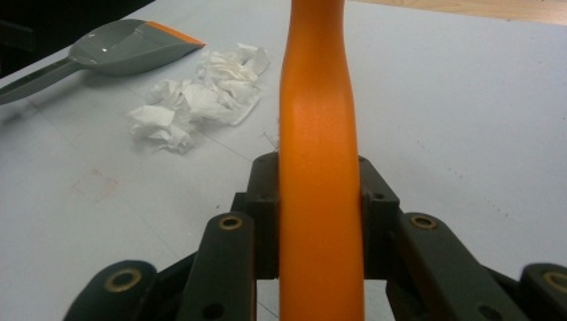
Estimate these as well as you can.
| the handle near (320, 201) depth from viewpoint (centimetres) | 7.7 |
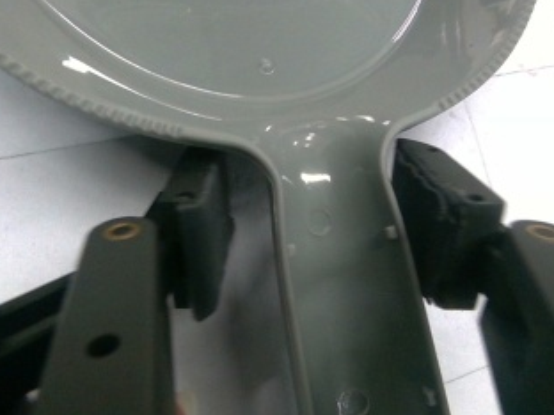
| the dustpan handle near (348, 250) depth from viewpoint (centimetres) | 8.3 |
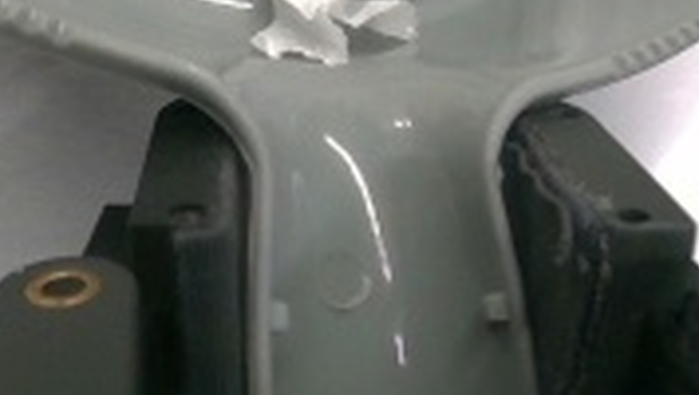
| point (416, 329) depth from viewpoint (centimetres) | 8.7 |
